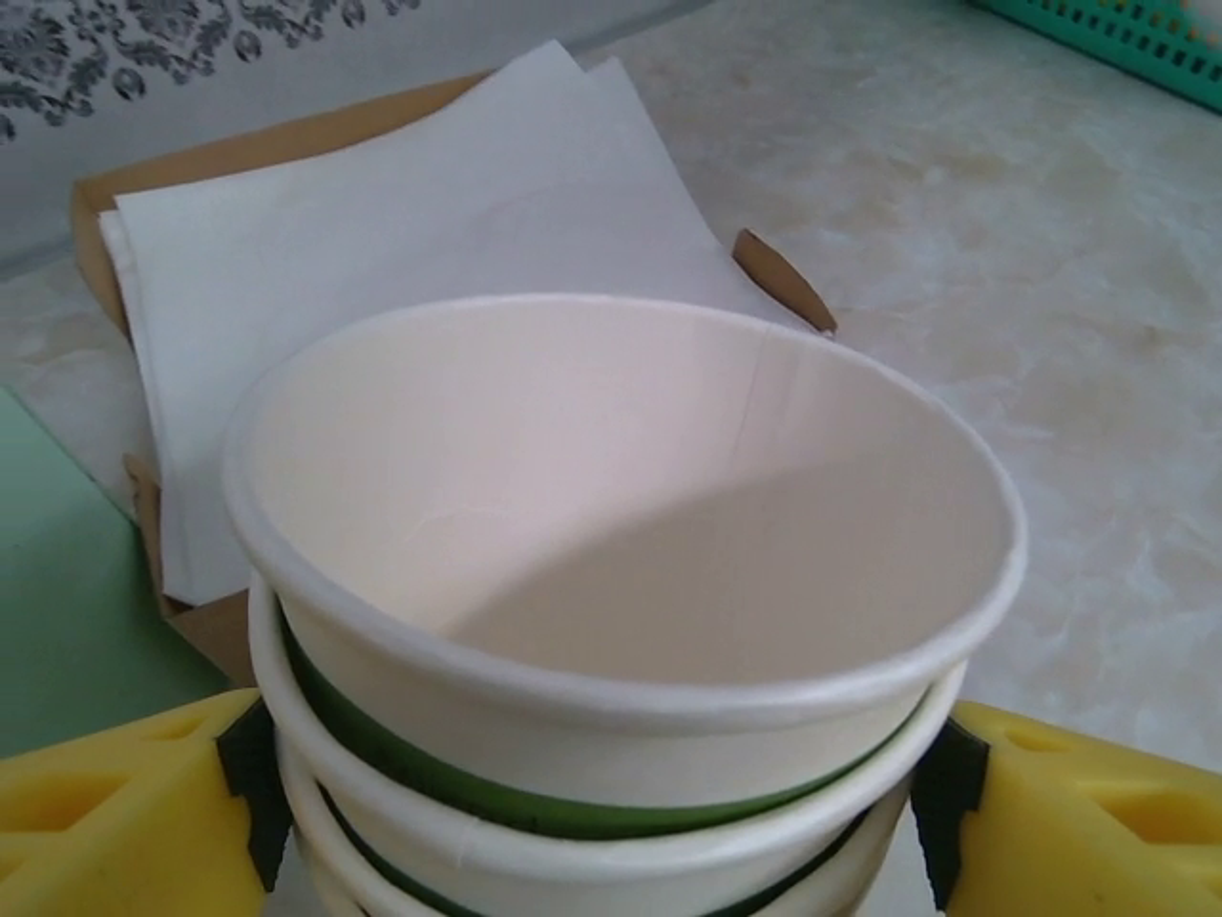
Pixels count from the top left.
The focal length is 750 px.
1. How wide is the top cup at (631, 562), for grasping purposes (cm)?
7.6 cm
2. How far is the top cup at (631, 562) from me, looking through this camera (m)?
0.139 m
